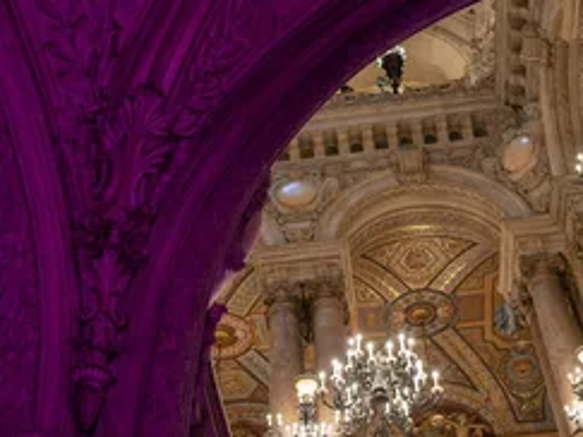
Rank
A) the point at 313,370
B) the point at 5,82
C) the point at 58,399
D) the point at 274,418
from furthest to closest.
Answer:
the point at 313,370 > the point at 274,418 > the point at 5,82 > the point at 58,399

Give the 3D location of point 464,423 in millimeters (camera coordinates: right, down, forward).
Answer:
(3445, 4091, 20832)

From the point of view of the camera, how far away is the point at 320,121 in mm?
18042

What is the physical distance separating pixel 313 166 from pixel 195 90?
43.8 feet

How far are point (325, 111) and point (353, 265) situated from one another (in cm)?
296

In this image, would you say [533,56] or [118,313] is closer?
[118,313]

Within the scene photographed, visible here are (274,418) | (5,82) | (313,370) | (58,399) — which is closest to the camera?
(58,399)

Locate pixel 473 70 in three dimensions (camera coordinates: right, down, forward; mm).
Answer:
(3242, -2628, 18533)

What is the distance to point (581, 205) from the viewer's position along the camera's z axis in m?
15.8

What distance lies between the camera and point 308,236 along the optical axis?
17.3m

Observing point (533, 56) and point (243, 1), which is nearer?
point (243, 1)

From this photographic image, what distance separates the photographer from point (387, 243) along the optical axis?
18867mm

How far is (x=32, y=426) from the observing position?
3.37 m

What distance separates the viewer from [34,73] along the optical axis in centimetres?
442

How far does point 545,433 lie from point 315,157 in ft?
25.1

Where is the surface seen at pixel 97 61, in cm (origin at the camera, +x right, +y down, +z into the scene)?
(-85, -69, 454)

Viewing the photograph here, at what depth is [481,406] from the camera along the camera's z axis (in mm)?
20849

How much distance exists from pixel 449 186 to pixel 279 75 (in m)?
13.4

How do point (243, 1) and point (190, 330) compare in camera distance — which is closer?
point (190, 330)

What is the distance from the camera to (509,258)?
54.8 ft

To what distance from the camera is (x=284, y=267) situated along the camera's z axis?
16.7 metres

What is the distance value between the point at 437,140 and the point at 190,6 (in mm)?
13699

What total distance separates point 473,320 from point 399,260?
2.23m
